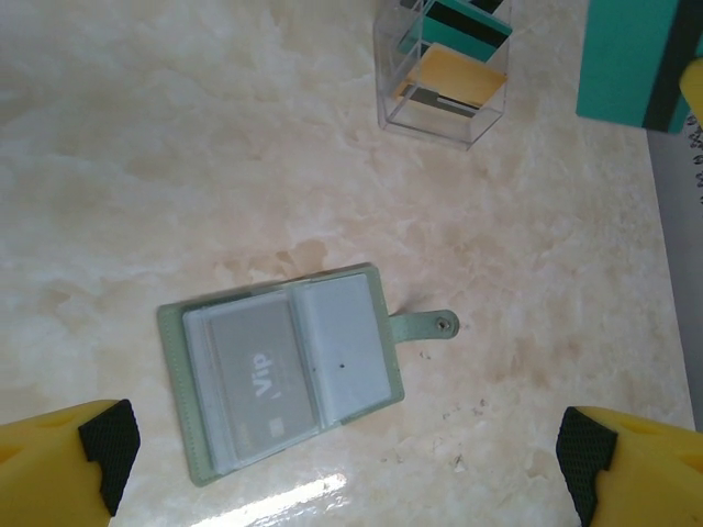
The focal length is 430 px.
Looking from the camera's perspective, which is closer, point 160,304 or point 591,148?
point 160,304

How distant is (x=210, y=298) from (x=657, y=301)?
23.77 inches

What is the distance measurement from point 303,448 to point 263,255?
0.131m

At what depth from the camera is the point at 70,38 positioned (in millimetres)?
242

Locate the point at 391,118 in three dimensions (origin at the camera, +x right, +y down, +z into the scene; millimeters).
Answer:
(39, -122, 353)

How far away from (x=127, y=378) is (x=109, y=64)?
0.182 m

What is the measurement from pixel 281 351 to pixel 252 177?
0.118 meters

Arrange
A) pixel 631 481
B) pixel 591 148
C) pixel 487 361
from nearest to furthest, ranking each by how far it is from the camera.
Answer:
pixel 631 481 → pixel 487 361 → pixel 591 148

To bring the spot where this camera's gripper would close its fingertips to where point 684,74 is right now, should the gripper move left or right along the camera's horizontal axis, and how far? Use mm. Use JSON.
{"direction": "right", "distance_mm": 158}

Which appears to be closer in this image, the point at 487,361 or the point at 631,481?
the point at 631,481

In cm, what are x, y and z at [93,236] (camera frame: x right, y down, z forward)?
(-13.8, -1.7, 23.6)

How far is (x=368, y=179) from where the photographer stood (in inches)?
13.53

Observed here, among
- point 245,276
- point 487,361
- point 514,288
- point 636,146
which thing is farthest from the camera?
point 636,146

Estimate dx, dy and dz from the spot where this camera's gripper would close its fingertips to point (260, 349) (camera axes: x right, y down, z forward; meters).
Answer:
(-0.053, 0.017, 0.175)

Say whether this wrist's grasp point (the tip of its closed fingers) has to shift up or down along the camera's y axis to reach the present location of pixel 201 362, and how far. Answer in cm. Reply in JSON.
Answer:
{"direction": "down", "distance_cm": 2.1}

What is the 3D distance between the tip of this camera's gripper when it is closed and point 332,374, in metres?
0.205

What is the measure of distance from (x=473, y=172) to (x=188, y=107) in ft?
0.867

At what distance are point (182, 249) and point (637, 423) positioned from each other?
0.786 feet

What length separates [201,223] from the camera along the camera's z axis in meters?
0.269

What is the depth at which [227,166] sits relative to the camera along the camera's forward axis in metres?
0.283

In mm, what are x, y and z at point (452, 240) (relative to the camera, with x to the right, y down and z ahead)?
(96, -23, 386)

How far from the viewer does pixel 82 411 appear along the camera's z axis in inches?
3.29

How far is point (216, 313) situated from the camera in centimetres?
25.6

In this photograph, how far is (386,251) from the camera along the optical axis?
1.129 feet

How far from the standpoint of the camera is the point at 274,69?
0.310 m

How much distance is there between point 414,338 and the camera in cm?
33.6

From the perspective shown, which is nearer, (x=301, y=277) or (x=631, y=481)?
(x=631, y=481)
